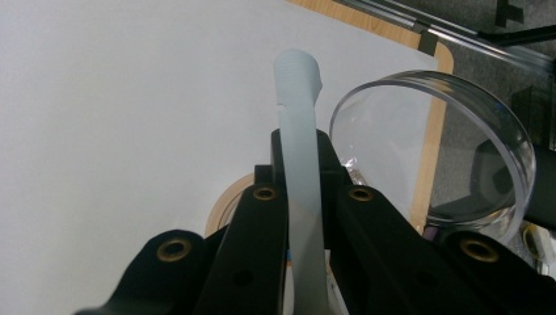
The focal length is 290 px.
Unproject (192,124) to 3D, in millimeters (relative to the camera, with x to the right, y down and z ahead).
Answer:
(-78, -30, 258)

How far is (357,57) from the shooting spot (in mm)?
298

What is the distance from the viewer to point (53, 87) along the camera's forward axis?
249mm

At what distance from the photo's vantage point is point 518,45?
109.1 cm

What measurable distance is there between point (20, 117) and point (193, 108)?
143 mm

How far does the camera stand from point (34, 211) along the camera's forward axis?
22.5 cm

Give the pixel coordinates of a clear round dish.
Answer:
[433, 151]

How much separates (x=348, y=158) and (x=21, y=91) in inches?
11.09

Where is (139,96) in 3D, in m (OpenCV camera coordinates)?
(-0.125, -0.055, 0.257)

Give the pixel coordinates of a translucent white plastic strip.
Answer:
[297,92]

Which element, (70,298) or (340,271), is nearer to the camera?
(340,271)

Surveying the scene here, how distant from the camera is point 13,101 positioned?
24.1 cm

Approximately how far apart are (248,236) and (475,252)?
5.0 cm

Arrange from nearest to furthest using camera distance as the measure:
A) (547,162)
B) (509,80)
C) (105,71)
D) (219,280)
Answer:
(219,280)
(105,71)
(547,162)
(509,80)

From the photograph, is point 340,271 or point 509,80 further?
point 509,80

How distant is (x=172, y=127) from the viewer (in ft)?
0.835

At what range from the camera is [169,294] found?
0.050m

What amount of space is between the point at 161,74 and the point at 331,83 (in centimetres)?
16.3

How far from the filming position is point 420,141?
291 millimetres
